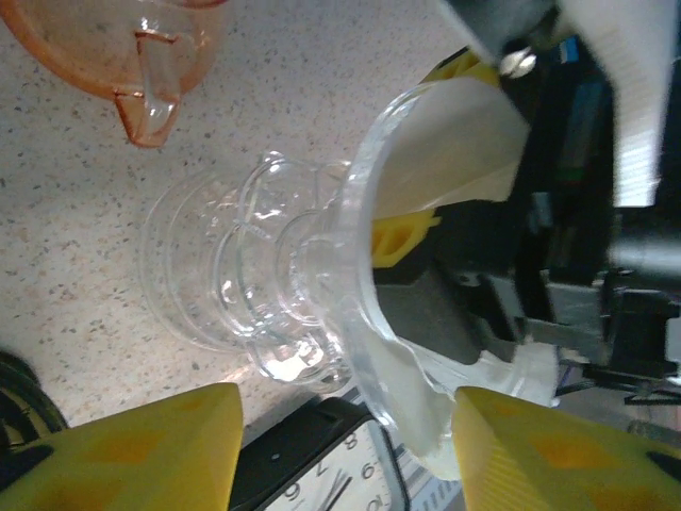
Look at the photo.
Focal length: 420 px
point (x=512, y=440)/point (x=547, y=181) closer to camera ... point (x=512, y=440)
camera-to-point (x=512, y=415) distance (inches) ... 2.9
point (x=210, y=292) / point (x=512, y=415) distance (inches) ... 8.1
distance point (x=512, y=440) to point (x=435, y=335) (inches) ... 2.3
